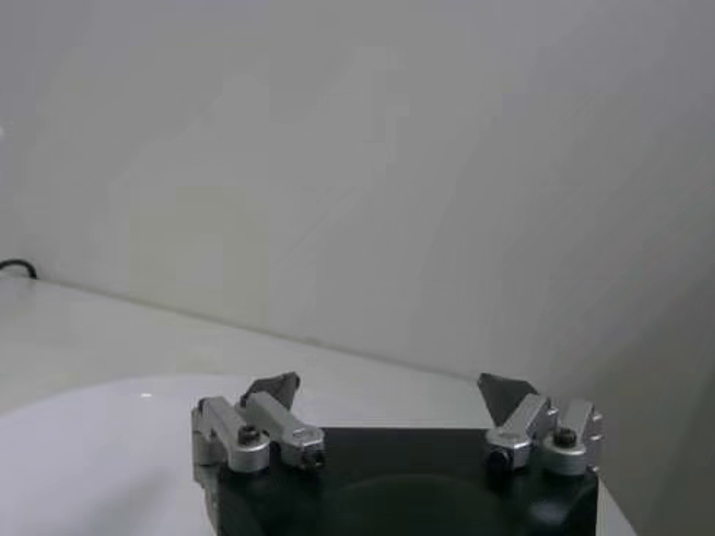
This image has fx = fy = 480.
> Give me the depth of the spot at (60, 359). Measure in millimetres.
In this image, the depth of the spot at (60, 359) is roughly 415 mm.
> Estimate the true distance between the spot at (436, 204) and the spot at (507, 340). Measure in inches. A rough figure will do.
The estimated distance from the spot at (507, 340) to the spot at (436, 204) is 7 in.
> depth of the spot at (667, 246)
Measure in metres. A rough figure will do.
The spot at (667, 246) has a depth from the camera of 0.51 m.
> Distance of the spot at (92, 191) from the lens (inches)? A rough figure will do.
The distance between the lens and the spot at (92, 191) is 22 in.
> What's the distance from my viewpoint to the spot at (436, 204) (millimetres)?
From where the picture was taken, the spot at (436, 204) is about 526 mm away.
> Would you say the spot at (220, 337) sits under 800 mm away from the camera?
yes
